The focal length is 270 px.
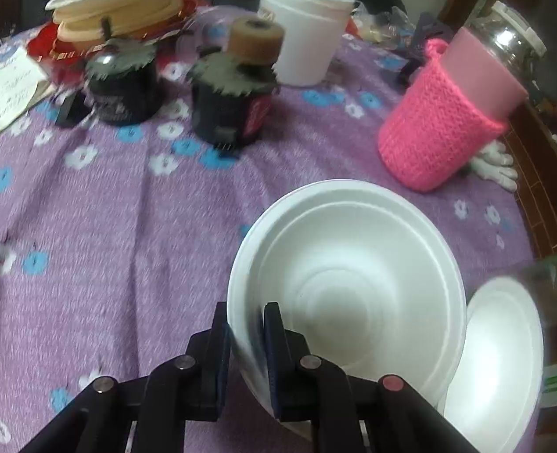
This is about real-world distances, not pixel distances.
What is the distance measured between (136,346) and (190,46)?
217 mm

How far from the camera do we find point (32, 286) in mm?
111

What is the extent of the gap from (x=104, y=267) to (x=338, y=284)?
0.139m

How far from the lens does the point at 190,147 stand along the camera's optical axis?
0.610ft

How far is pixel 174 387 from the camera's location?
6.0cm

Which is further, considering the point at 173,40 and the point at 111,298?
the point at 173,40

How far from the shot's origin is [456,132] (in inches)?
6.21

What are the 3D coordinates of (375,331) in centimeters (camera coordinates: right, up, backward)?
(6.0, -6.2, -14.7)

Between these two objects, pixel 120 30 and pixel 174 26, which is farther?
pixel 174 26

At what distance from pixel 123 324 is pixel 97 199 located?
8.5 cm

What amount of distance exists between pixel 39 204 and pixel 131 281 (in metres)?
0.095

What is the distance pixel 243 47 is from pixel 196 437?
22.2 centimetres

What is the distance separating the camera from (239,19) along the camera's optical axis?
130mm

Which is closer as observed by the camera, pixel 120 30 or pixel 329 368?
pixel 329 368

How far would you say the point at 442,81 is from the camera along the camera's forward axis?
0.144 m

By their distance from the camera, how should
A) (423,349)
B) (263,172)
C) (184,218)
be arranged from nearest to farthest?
(423,349) < (184,218) < (263,172)

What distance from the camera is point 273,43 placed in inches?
5.31

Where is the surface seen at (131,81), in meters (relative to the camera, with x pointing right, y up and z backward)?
(-0.100, 0.105, -0.151)

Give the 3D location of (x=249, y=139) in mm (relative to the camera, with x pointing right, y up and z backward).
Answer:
(-21, 65, -192)

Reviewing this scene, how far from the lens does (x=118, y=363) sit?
112 mm

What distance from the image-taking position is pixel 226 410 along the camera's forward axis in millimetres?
119

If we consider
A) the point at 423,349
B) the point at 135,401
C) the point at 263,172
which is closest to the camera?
the point at 135,401

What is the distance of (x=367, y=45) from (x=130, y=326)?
0.483 m
